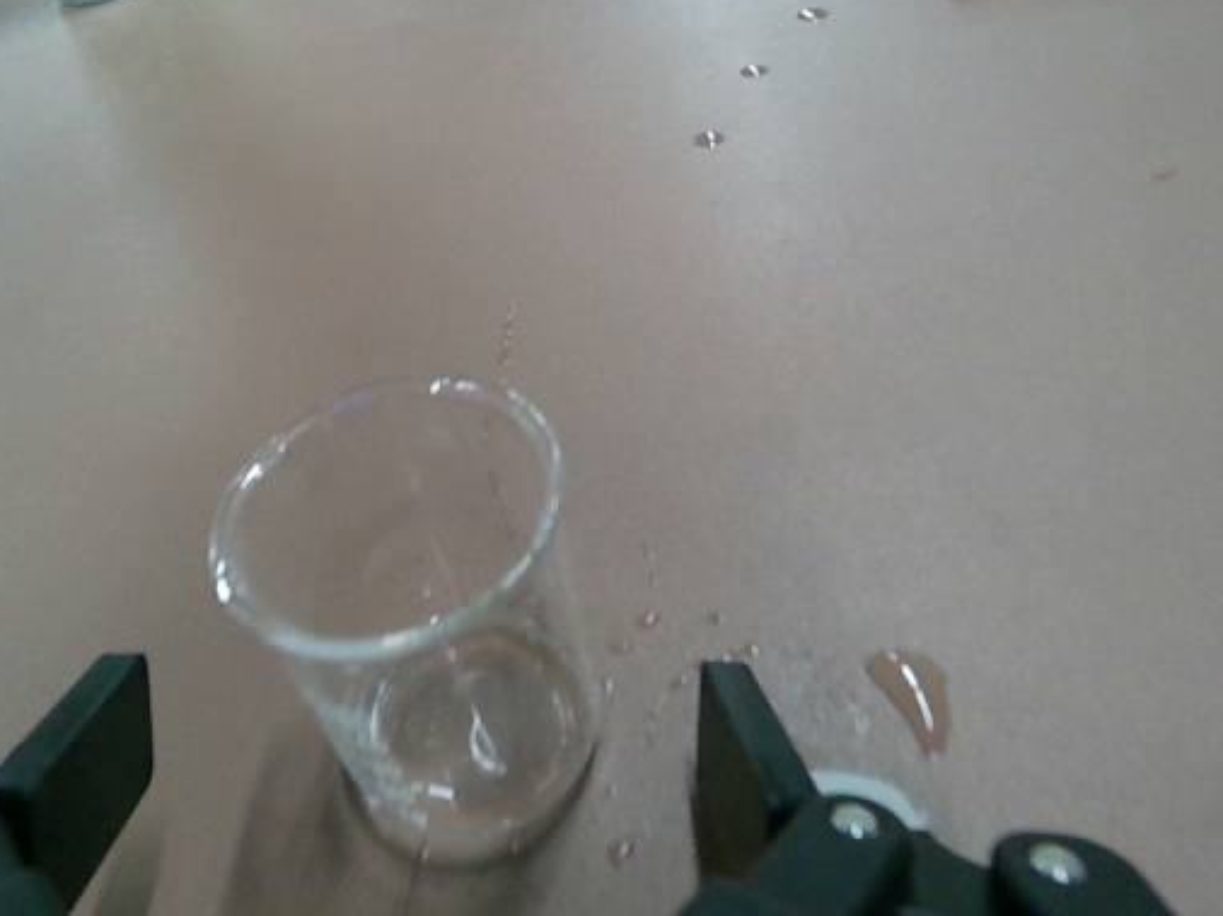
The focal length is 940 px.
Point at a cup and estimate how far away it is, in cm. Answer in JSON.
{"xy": [383, 542], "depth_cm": 19.6}
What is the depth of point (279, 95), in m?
0.400
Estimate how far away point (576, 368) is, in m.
0.226
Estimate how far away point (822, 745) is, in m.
0.146
